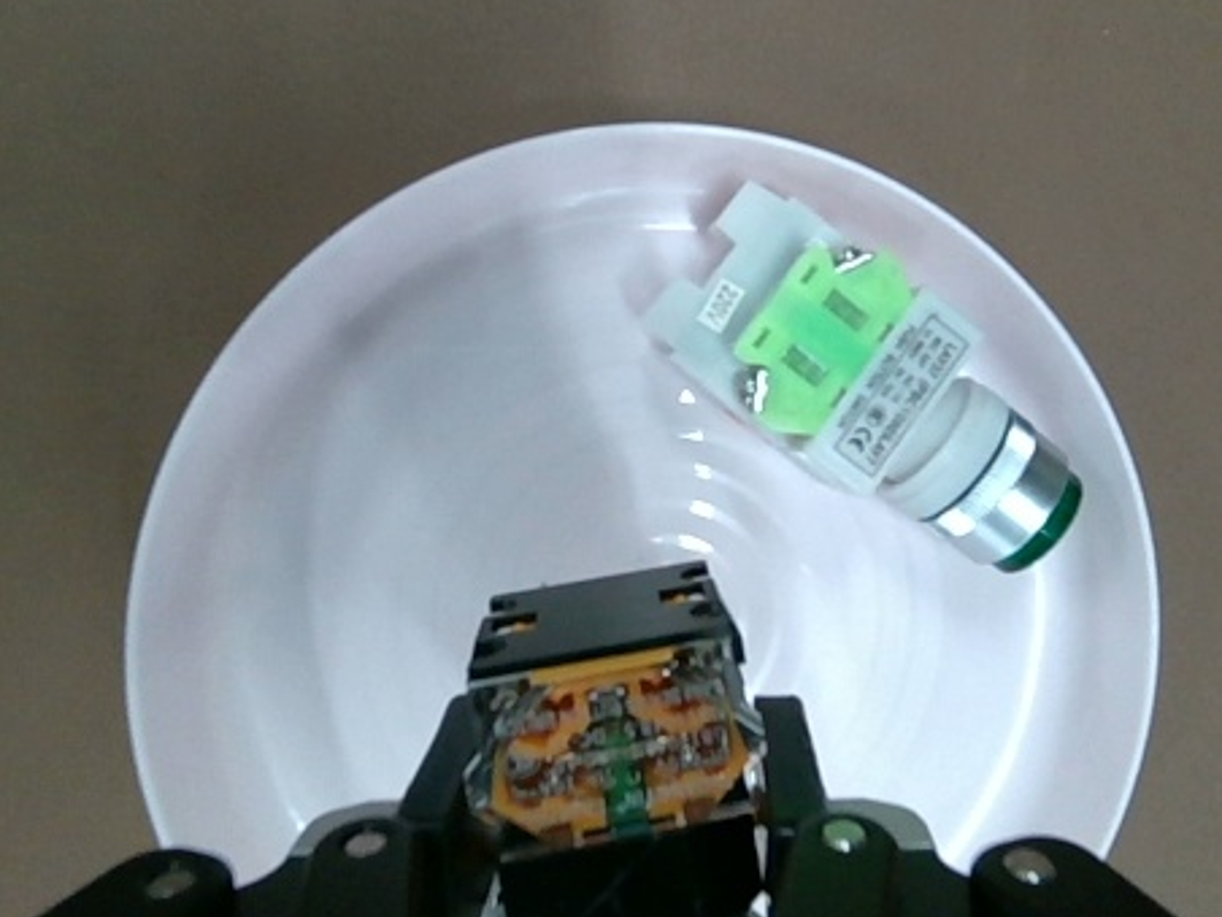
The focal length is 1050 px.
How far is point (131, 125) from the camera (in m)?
0.190
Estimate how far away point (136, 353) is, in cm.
19.0
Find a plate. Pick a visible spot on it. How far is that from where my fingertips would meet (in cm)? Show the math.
Where the fingertips would meet: at (626, 750), depth ≈ 16.4 cm
Plate: at (447, 420), depth ≈ 19.6 cm
Forward = object depth − fingertip depth = 19.6 − 16.4 = 3.2 cm
Right of the fingertips ≈ -3.6 cm
Down from the fingertips ≈ -5.0 cm
Distance = √(forward² + right² + down²) = √(3.2² + (-3.6)² + (-5.0)²) = 6.9 cm
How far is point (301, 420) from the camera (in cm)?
18.9
